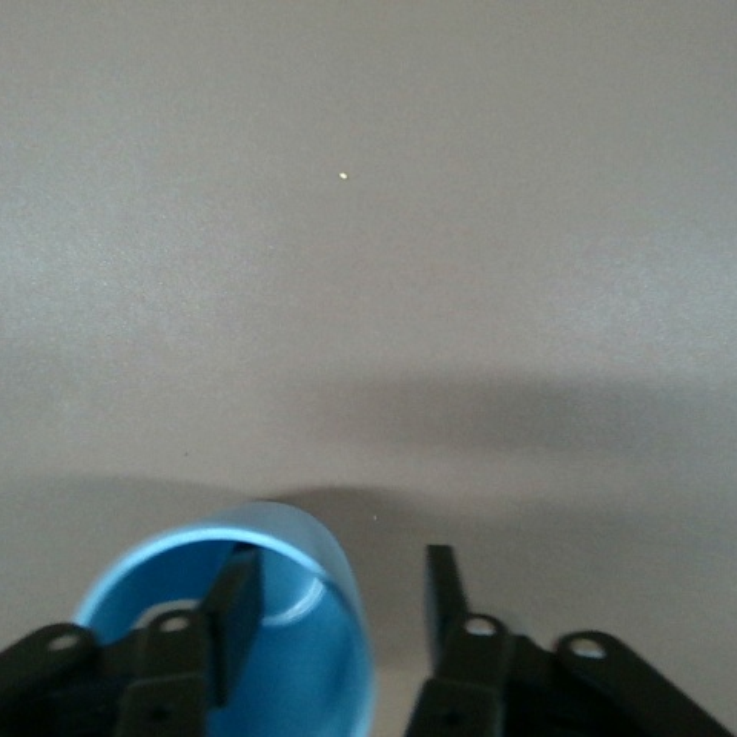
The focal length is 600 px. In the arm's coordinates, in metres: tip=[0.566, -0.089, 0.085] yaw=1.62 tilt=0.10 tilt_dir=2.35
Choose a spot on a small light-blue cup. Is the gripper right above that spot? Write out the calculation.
Small light-blue cup: pixel (307, 679)
Where the gripper would land: (342, 600)
Gap right in the picture ≈ -0.013 m
Gap up in the picture ≈ -0.045 m
Picture right, in the arm's axes = (cos(yaw), sin(yaw)) = (cos(1.62), sin(1.62)) = (-0.049, 0.999)
Picture up, in the arm's axes = (-sin(yaw), cos(yaw)) = (-0.999, -0.049)
Move = gap right · picture right + gap up · picture up = -0.013 · (-0.049, 0.999) + (-0.045) · (-0.999, -0.049) = (0.046, -0.011) m
New position = tip + move = (0.566, -0.089) + (0.046, -0.011) = (0.612, -0.100) m
Distance to move = √(0.046² + (-0.011)²) = 0.047 m
Lined up (within 0.02 m)? 0.047 ≥ 0.02, so no
